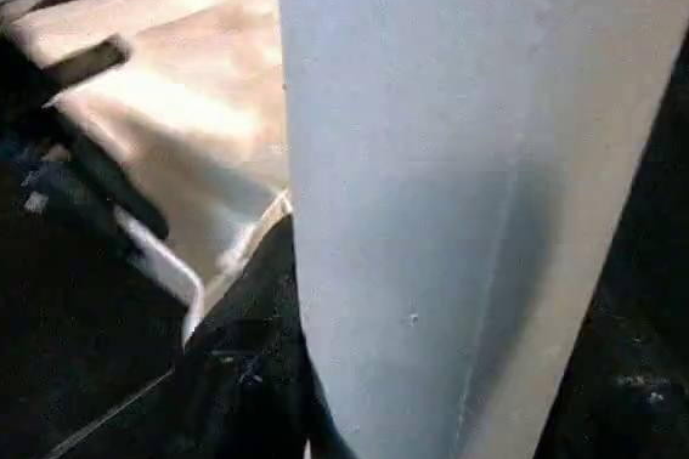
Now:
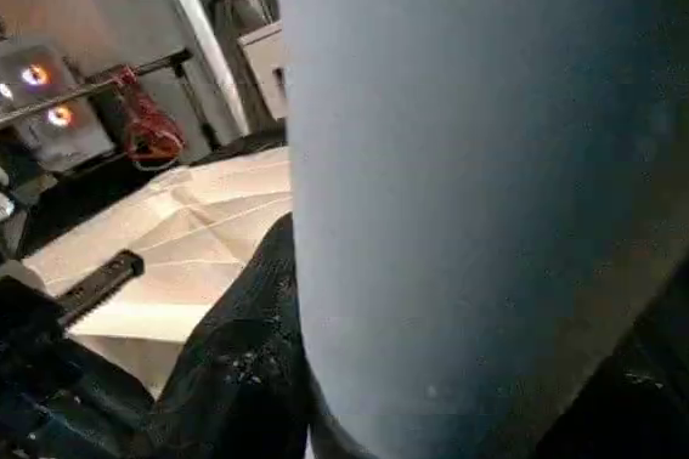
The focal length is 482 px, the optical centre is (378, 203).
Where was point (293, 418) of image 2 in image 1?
on the gripper
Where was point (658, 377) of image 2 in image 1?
on the gripper
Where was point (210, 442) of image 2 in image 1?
on the gripper
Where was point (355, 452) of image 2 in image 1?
on the gripper
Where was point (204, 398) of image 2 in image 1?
on the gripper
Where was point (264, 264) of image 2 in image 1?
on the gripper
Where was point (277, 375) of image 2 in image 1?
on the gripper
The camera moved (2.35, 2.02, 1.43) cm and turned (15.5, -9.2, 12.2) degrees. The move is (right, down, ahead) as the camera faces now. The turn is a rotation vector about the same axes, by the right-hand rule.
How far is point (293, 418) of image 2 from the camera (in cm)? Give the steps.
Same point in image 1: it moves with the camera, so can't triangulate
Depth by eye ≈ 7.4 cm
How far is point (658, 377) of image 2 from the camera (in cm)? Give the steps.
Same point in image 1: it moves with the camera, so can't triangulate
Depth by eye ≈ 6.4 cm
